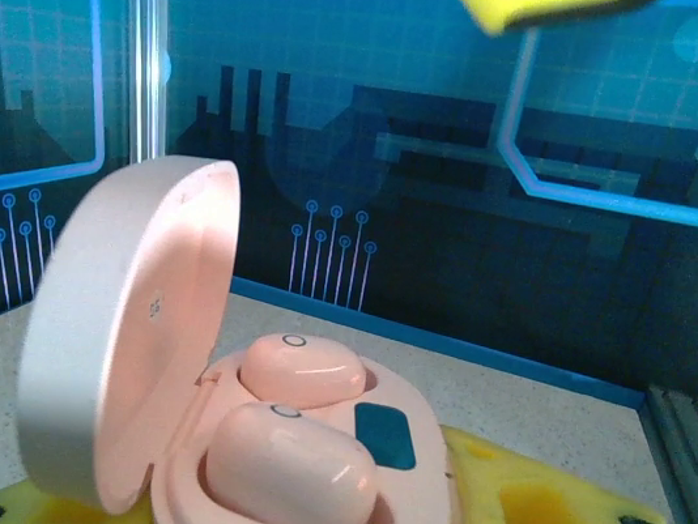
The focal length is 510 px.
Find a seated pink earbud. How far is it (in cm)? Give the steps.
Position in the image: (293, 370)
Edge pixels: (239, 371), (365, 371)
Apparent size = 365 - 239 = 126 px
Actual size ~ 2.0 cm
Depth = focal length * actual size / apparent size = 510 * 2.0 / 126 = 8.1 cm
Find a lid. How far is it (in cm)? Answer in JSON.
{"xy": [86, 420], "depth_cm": 4.3}
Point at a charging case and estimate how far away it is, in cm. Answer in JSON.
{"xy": [148, 233], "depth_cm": 4.9}
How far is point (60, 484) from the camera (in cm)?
4.9
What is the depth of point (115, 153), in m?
0.740
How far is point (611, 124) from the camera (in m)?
0.540
